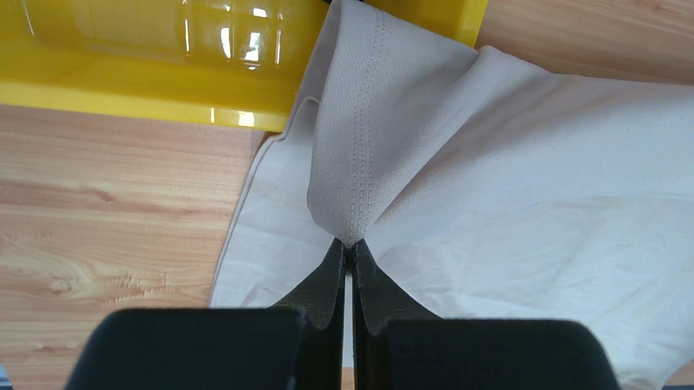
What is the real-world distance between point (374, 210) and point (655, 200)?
1.071 feet

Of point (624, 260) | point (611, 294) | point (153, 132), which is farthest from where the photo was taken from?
point (611, 294)

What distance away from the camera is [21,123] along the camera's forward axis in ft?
0.730

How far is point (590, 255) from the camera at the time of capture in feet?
1.163

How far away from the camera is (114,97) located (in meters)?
0.166

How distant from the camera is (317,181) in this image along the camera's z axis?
0.467 feet

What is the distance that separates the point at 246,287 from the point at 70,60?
20.8 cm

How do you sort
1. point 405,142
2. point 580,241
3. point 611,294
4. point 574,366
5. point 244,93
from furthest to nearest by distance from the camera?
point 611,294, point 580,241, point 244,93, point 405,142, point 574,366

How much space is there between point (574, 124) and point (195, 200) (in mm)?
269

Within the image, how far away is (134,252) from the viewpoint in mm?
282

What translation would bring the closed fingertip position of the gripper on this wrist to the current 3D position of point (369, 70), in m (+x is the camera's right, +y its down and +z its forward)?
(0.008, -0.075, 0.004)

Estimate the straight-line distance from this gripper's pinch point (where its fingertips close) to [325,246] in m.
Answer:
0.158

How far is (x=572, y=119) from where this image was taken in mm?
224

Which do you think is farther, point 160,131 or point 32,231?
point 32,231

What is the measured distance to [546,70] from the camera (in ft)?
0.786

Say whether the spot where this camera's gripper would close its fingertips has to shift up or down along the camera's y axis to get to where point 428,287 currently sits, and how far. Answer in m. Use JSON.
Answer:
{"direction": "down", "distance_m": 0.068}

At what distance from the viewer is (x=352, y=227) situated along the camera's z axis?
13.4 cm

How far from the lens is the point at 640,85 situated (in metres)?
0.243

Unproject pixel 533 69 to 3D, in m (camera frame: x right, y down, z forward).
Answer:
(0.121, -0.086, 0.233)

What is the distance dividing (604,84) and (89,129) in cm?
34.9

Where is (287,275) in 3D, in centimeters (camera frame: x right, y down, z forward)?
(-5.8, 6.9, 31.5)

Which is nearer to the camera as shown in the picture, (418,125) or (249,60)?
(418,125)

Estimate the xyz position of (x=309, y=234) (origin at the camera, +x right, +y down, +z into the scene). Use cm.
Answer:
(-3.5, 3.0, 29.5)

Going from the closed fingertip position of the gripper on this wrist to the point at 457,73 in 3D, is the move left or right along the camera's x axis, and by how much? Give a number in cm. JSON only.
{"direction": "right", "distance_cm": 5.6}

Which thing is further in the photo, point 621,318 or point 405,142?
point 621,318

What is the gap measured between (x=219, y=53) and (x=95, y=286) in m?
0.225

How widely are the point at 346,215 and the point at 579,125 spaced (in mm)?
180
